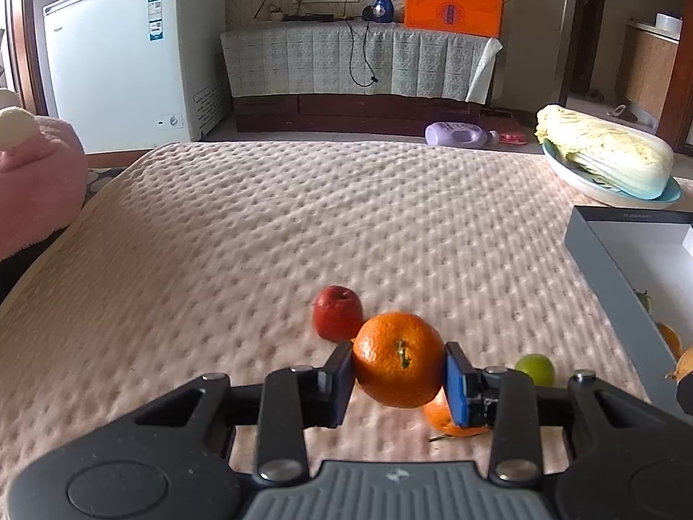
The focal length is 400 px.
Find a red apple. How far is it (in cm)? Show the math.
Location: (338, 313)
Edge pixels: (312, 320), (362, 307)
Apparent size = sqrt((362 - 312)^2 + (320 - 307)^2) = 52 px
True size ≈ 3.3 cm
Distance from the camera = focal length * true size / apparent size = 400 * 3.3 / 52 = 25.4 cm
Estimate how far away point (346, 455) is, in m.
0.195
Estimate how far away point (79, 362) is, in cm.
21.1
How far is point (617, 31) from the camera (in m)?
2.704
